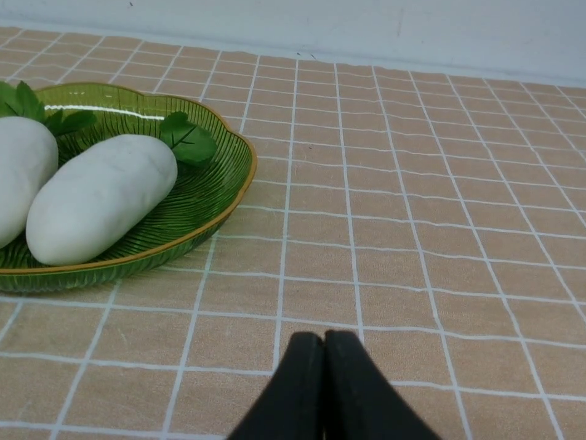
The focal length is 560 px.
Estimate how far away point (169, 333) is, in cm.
31.2
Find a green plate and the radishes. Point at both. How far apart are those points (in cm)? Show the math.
Green plate: pixel (196, 199), depth ≈ 40.7 cm
Radishes: pixel (53, 187), depth ≈ 33.4 cm
Difference across the image ≈ 7.1 cm
Depth difference = 40.7 − 33.4 = 7.3 cm
Straight-line distance = √(difference across the image² + depth difference²) = √(7.1² + 7.3²) = 10.2 cm
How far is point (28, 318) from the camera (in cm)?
31.0
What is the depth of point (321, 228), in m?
0.411
